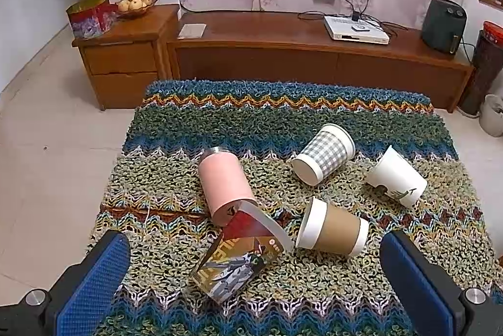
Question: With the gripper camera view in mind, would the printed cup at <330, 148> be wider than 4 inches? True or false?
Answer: false

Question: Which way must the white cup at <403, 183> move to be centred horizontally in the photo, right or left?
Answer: left

